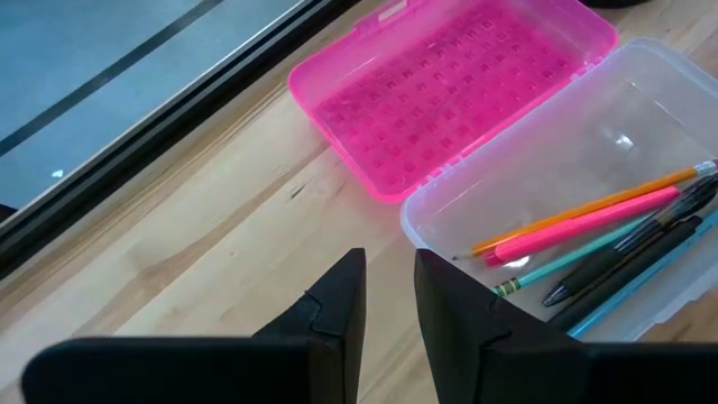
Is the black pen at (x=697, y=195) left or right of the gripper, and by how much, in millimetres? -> 205 mm to the right
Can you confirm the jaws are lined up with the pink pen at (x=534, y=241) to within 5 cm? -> no
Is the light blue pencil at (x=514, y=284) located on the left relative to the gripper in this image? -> no
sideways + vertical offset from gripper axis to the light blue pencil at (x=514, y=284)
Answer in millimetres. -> 84 mm to the right, 68 mm down
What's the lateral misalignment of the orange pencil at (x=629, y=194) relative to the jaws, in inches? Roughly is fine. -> 6 in to the right
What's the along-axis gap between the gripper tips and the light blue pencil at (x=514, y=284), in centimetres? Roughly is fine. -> 10 cm
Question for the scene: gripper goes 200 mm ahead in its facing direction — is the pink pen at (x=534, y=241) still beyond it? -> no
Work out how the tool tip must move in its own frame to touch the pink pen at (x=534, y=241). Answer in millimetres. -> 99 mm to the right, 45 mm down, 111 mm forward
